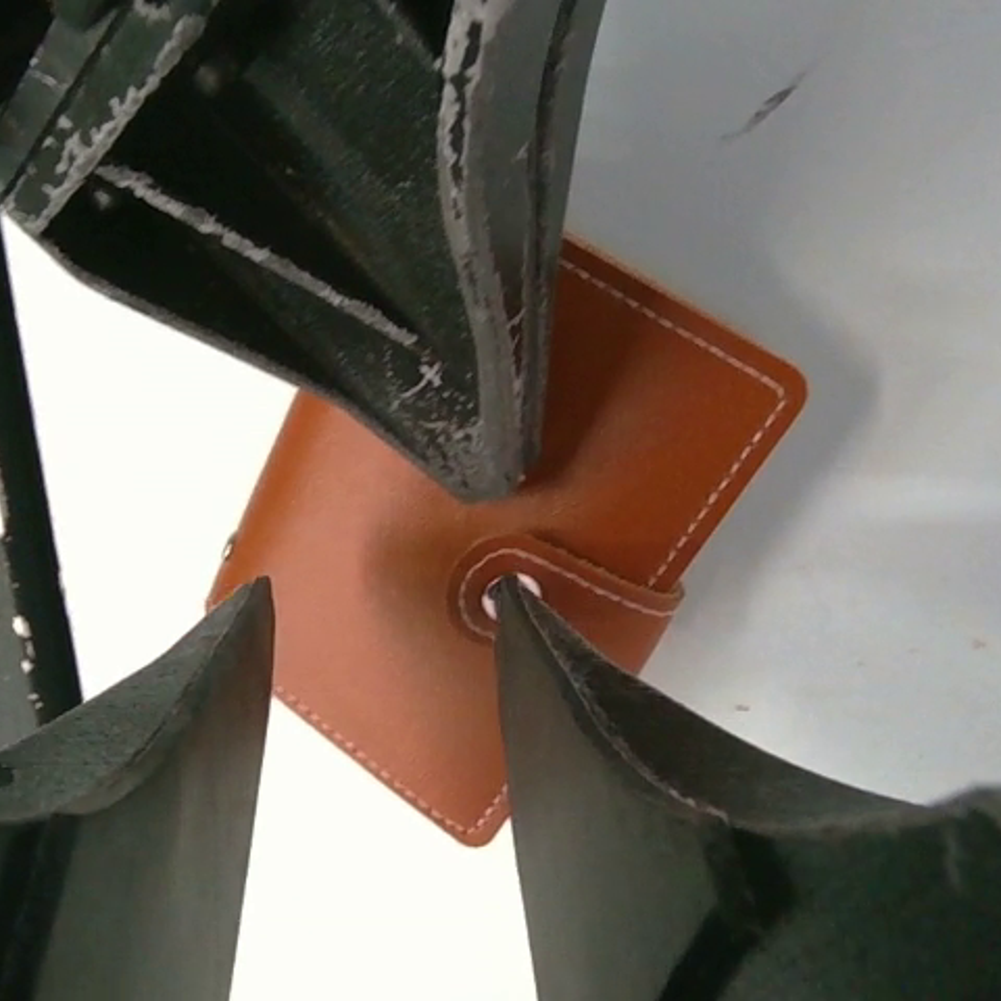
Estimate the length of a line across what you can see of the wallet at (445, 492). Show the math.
True size ≈ 7.9 cm
Endpoints: (294, 400), (664, 627)
Apparent size = √((664 - 294)² + (627 - 400)²) = 434 px
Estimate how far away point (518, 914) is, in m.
0.201
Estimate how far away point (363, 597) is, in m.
0.167
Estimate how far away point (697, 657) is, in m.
0.170
